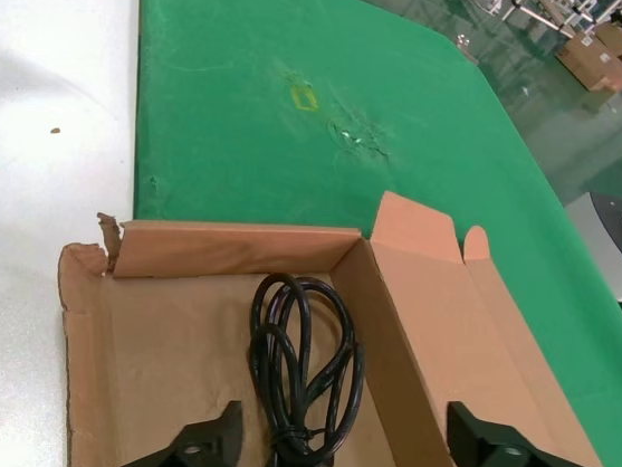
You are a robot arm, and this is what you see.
depth of the box floor at (169, 348) (centimetres) = 27.1
depth reading for point (420, 375) (centimetres) = 29.1
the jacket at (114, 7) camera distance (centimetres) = no jacket in this image
